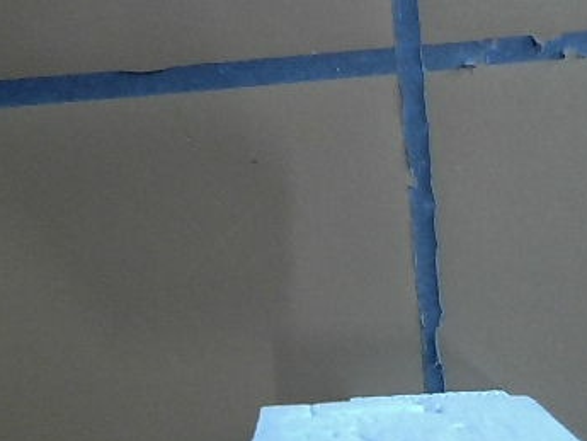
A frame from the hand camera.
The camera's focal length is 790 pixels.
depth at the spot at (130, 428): 0.300 meters.
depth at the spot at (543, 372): 0.298 meters.
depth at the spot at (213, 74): 0.290 meters.
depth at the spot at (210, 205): 0.294 meters.
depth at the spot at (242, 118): 0.291 meters.
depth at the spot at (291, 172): 0.293 meters.
